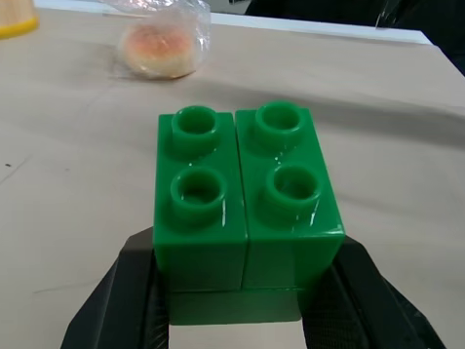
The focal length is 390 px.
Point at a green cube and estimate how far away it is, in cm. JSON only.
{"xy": [199, 229], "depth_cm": 7.0}
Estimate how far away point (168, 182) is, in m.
0.08
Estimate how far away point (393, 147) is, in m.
0.32
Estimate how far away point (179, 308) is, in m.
0.09
